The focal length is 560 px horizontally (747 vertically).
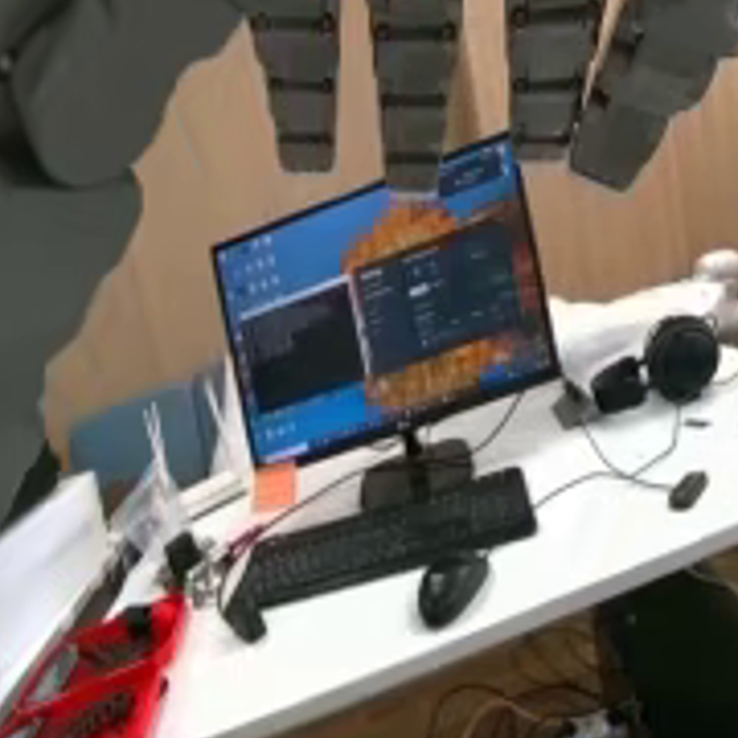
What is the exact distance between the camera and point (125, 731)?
639 mm

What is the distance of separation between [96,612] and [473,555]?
747 mm

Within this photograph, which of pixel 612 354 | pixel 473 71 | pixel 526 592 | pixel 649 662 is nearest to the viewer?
pixel 526 592

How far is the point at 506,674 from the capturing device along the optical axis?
1.677 metres

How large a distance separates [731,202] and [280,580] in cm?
277.4

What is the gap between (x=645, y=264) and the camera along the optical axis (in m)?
2.587

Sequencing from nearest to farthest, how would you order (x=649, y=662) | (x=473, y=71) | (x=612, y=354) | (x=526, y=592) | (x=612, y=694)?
(x=526, y=592), (x=649, y=662), (x=612, y=354), (x=612, y=694), (x=473, y=71)

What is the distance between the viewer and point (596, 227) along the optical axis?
2556mm

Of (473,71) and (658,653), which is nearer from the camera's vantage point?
(658,653)

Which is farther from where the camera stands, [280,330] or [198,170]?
[198,170]

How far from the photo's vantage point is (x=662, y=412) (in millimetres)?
912

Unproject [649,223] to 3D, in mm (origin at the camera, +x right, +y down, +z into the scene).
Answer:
(1302, -509, 2570)

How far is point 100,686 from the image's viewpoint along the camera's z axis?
70.6 cm

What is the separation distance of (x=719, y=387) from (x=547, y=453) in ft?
0.991

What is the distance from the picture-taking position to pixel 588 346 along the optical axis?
100.4 centimetres

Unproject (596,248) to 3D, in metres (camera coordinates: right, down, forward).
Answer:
(1.049, -0.420, 2.567)

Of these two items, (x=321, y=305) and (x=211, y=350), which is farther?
(x=211, y=350)

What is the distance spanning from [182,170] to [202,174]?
95mm

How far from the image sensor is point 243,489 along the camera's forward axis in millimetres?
1247

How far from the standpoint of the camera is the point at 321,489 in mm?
1102

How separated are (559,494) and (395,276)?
37.9cm

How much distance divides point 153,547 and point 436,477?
0.512 meters

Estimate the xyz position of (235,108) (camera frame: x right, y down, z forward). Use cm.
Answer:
(-61.2, -90.3, 259.1)
